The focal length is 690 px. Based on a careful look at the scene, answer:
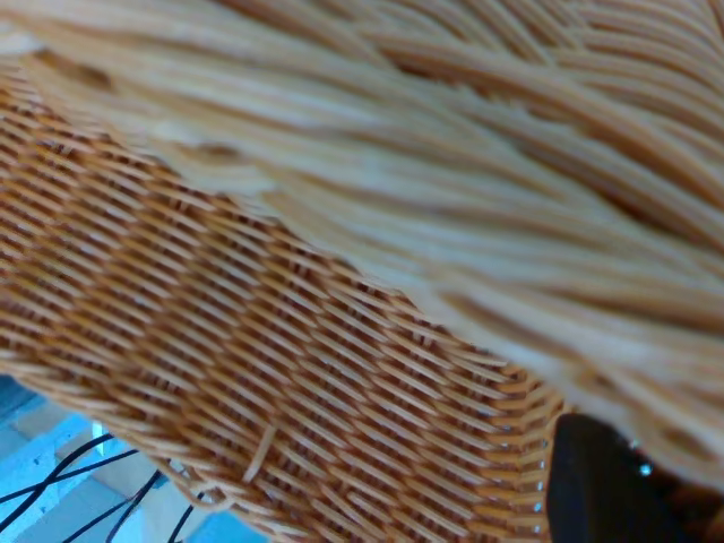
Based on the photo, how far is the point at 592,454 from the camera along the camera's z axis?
4.31 inches

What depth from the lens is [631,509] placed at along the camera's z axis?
95 mm
